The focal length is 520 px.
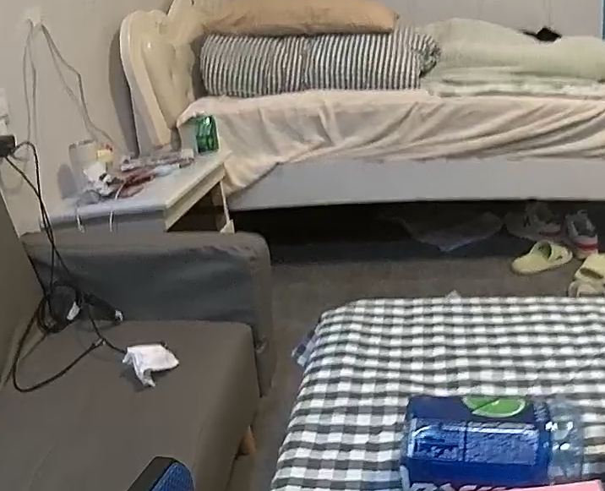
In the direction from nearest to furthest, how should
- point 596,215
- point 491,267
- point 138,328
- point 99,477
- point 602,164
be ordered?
point 99,477
point 138,328
point 602,164
point 491,267
point 596,215

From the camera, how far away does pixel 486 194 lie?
5.175ft

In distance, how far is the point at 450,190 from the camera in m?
1.594

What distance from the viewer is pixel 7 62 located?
1093mm

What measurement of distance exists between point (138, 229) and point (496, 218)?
4.486ft

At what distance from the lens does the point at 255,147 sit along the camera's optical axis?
5.505 feet

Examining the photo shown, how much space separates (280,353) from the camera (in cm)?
137.0

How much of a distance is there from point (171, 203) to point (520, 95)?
42.91 inches

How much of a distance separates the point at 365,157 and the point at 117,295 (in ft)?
2.964

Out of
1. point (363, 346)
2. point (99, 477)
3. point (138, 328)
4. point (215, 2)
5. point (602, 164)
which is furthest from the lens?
point (215, 2)

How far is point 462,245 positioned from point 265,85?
0.917m

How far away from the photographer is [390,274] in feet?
5.594

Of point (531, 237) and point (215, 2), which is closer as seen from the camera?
point (531, 237)

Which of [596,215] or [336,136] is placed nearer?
[336,136]

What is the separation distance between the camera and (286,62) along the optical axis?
5.752 ft

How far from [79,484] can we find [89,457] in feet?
0.171

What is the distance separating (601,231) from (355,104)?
3.503ft

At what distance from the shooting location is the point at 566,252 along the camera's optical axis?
63.97 inches

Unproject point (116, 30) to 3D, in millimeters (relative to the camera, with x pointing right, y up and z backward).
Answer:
(-657, 734, -1593)

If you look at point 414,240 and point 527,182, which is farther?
point 414,240

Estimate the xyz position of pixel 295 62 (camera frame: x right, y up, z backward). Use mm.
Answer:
(-45, 640, -1746)

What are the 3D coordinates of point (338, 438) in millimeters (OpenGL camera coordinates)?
(24, -143, -369)

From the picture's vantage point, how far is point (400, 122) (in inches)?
62.21
